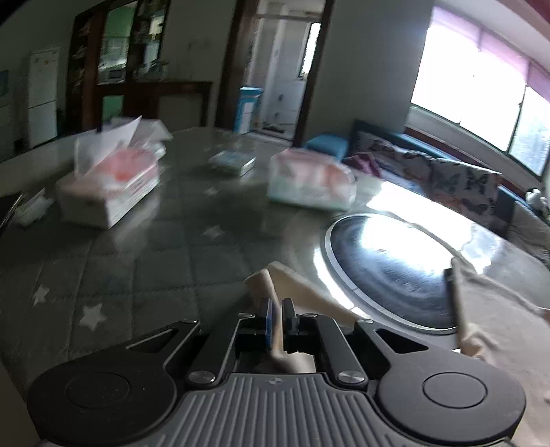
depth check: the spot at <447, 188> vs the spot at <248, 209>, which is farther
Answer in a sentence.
The spot at <447, 188> sits farther back.

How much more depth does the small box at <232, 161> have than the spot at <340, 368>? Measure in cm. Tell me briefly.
Close to 37 cm.

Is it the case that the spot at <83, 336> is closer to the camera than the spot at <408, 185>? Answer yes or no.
Yes

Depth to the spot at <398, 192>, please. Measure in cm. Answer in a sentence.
Its depth is about 56 cm.

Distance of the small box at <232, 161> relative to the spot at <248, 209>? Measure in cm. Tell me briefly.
Approximately 14 cm.

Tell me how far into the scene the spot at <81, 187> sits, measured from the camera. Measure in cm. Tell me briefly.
Somewhere near 22 cm.

